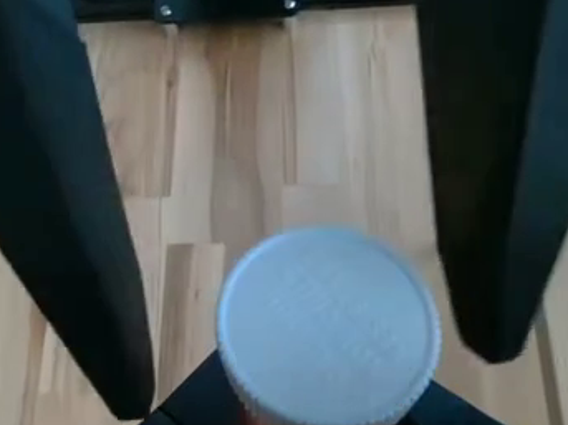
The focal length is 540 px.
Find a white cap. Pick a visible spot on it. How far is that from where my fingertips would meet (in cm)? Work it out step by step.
Where the fingertips would meet: pixel (301, 359), depth ≈ 10.9 cm
White cap: pixel (330, 339), depth ≈ 6.4 cm
Ahead = object depth - fingertip depth = 6.4 - 10.9 = -4.5 cm
Right of the fingertips ≈ -0.1 cm
Down from the fingertips ≈ -1.0 cm
Total distance = √(ahead² + right² + down²) = √((-4.5)² + (-0.1)² + (-1.0)²) = 4.6 cm
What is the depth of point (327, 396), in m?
0.06
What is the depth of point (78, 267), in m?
0.06
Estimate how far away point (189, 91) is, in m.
0.46
